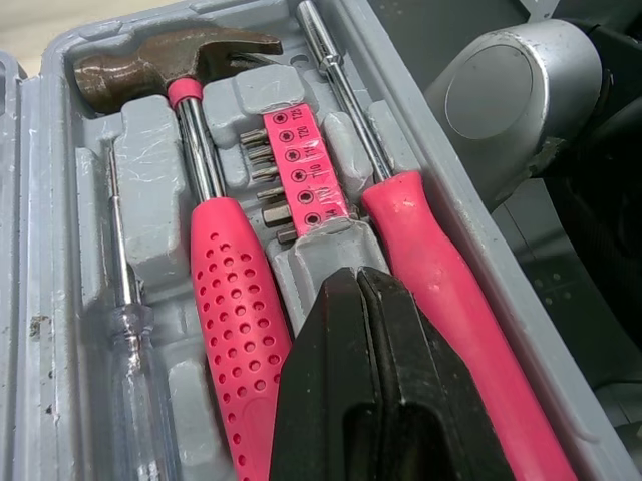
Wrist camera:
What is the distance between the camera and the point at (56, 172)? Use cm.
11.2 cm
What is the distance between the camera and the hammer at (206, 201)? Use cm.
11.2 cm
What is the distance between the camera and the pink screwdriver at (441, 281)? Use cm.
9.4 cm
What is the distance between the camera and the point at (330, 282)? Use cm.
8.6 cm
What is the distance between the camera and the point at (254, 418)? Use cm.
8.9 cm
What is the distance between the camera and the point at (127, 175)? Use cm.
11.4 cm
